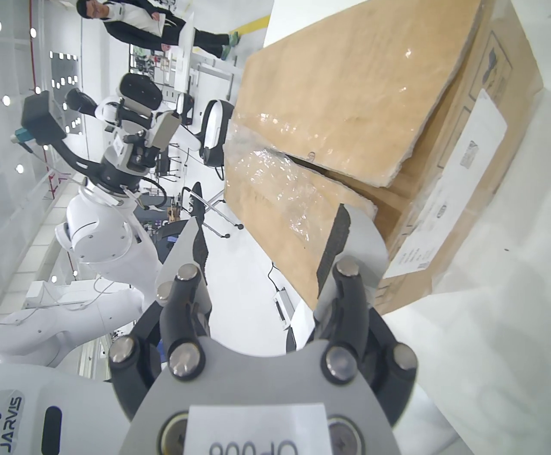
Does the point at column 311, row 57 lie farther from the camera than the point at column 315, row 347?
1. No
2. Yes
2. Yes
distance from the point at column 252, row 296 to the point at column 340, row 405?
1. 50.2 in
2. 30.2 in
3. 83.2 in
3. 83.2 in
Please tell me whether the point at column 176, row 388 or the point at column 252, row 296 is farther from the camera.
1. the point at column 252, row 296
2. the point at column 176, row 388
1. the point at column 252, row 296
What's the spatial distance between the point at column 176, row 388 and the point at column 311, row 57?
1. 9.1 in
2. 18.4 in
1. 9.1 in
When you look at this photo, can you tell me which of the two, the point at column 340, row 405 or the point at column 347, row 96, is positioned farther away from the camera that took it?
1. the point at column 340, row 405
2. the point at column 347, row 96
2. the point at column 347, row 96
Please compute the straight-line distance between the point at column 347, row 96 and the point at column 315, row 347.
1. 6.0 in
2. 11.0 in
1. 6.0 in
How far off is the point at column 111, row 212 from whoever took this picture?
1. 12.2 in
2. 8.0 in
1. 12.2 in
